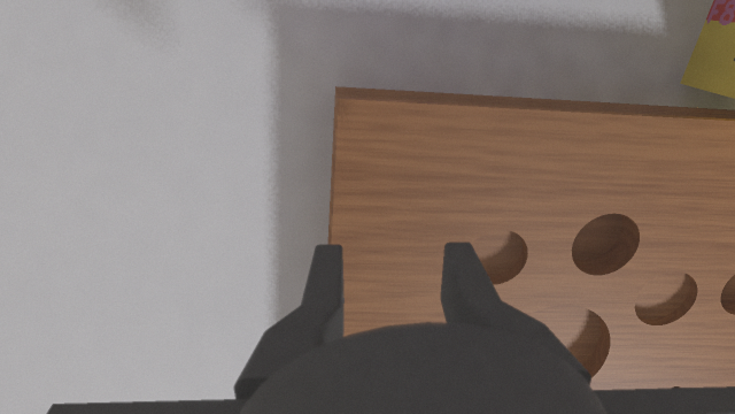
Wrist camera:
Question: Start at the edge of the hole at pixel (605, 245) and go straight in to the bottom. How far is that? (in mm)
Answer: 11

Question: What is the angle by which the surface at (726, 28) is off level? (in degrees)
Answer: 90

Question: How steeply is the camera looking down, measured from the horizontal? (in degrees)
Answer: 65

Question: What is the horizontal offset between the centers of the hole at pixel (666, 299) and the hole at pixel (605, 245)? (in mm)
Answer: 39

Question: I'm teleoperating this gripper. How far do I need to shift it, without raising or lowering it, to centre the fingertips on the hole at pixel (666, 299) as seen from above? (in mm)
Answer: 117

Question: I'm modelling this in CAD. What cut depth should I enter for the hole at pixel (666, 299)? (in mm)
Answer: 4

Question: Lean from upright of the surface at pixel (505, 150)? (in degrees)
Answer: 90

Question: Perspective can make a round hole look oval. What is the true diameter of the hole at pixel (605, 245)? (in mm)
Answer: 25

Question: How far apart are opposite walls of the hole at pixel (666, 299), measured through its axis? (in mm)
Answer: 25

